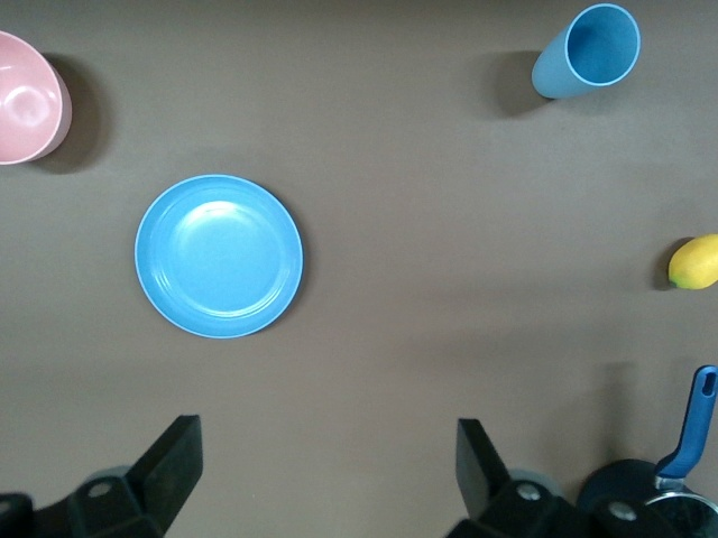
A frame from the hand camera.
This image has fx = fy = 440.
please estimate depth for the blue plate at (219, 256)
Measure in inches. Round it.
Close to 21 inches.
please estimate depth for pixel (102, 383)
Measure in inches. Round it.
Close to 22 inches.
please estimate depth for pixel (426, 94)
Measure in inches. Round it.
Close to 21 inches.
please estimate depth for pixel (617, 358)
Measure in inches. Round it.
Close to 23 inches.
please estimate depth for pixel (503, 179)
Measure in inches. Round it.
Close to 21 inches.
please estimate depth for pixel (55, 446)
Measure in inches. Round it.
Close to 22 inches.
